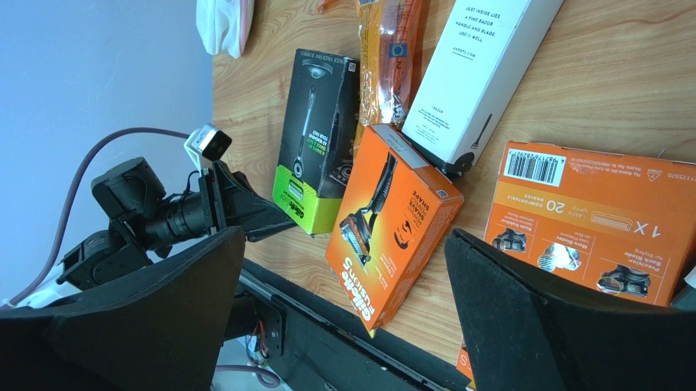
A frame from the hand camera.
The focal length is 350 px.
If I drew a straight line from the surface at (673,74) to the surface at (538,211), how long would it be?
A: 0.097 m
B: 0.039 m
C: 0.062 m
A: 0.097 m
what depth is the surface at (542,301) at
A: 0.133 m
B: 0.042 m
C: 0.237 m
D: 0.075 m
D: 0.075 m
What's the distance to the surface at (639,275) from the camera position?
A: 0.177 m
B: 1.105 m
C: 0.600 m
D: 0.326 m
A: 0.177 m
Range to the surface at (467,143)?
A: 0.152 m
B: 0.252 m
B: 0.252 m
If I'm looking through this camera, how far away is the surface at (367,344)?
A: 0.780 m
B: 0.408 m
B: 0.408 m
